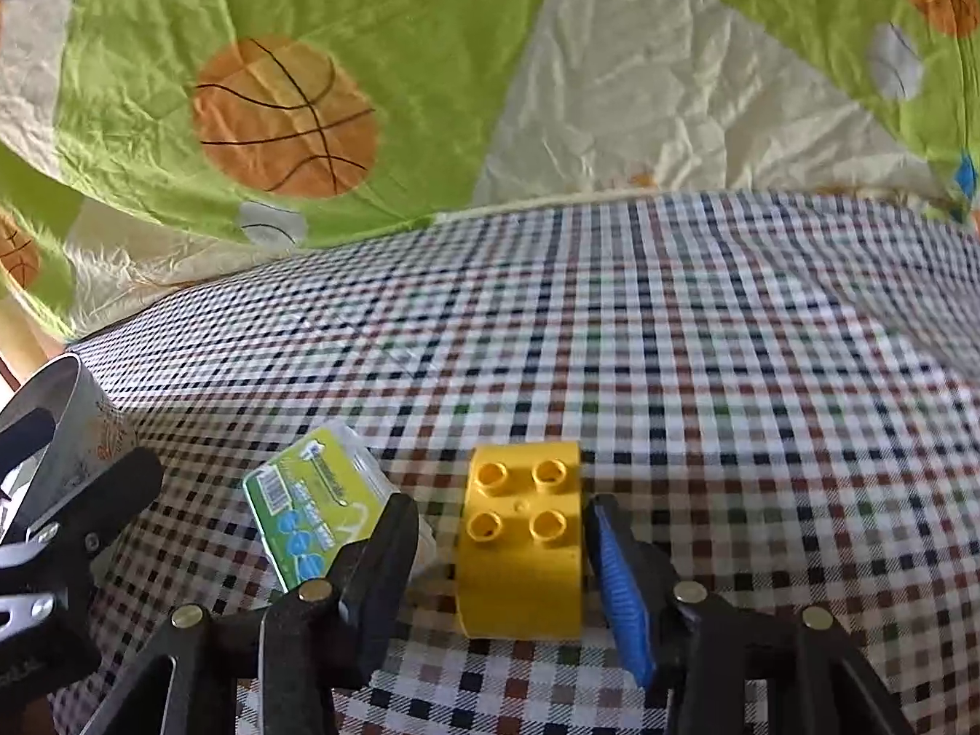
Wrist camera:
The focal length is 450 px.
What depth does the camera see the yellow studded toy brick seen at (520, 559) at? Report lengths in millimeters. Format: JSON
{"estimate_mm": 100}
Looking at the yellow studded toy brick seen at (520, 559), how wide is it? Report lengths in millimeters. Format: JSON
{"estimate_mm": 32}
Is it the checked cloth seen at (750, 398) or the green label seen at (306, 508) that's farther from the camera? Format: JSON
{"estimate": "checked cloth"}
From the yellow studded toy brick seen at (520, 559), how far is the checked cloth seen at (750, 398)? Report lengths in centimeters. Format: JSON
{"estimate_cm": 12.7}
